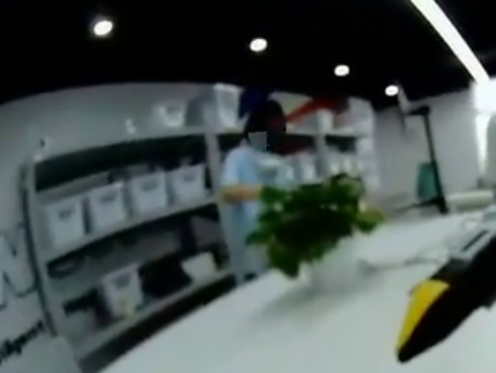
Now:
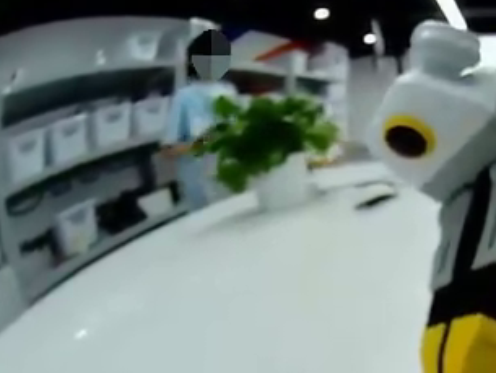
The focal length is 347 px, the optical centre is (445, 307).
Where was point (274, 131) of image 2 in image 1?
[322, 221]
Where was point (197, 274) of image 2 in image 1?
[273, 371]
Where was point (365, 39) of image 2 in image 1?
[387, 91]
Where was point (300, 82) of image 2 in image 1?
[329, 140]
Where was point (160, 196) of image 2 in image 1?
[202, 259]
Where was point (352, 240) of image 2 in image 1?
hidden
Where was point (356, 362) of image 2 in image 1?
out of view
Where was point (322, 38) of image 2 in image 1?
[346, 94]
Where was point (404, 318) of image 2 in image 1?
out of view
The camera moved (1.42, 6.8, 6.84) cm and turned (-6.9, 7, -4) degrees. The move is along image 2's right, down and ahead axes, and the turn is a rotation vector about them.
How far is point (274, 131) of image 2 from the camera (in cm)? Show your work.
Same point in image 1: (322, 221)
Lens distortion: too large to triangulate
Depth ~ 61.9 cm
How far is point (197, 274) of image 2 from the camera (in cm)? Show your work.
Same point in image 1: (273, 371)
Lens distortion: too large to triangulate
Depth ~ 39.5 cm
